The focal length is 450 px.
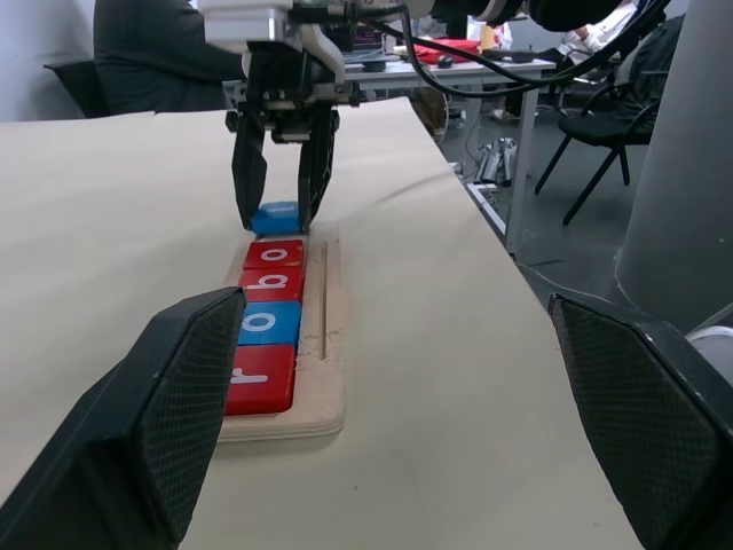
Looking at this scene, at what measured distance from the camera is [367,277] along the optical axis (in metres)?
0.28

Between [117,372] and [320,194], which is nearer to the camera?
[117,372]

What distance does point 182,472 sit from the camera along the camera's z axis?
0.222 ft

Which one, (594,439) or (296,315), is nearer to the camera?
(594,439)

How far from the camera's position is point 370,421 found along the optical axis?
17.8cm

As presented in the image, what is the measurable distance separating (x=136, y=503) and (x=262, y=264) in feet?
0.67

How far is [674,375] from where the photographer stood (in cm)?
6.4

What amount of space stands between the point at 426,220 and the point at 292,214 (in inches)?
4.40

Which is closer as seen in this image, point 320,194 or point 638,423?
point 638,423

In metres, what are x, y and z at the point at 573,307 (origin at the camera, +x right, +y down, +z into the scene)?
(0.044, 0.006, 0.094)

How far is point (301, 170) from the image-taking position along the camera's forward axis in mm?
278

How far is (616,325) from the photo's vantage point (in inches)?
3.07

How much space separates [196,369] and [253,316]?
0.447 feet

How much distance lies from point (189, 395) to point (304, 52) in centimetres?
22.6

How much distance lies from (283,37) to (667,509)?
23.6cm

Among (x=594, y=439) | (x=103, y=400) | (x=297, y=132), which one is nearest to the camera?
(x=103, y=400)

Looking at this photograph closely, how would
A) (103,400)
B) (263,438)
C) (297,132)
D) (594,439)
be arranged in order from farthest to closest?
(297,132) > (263,438) > (594,439) > (103,400)

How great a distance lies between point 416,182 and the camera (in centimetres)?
42.1

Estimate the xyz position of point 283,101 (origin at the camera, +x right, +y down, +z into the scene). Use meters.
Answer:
(-0.047, -0.102, 0.254)

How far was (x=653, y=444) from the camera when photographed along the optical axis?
0.07 metres

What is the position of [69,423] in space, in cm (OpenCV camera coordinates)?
(-3.9, 1.9, 5.8)

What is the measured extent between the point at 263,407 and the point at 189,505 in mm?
95

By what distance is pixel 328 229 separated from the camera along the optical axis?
31.9 cm
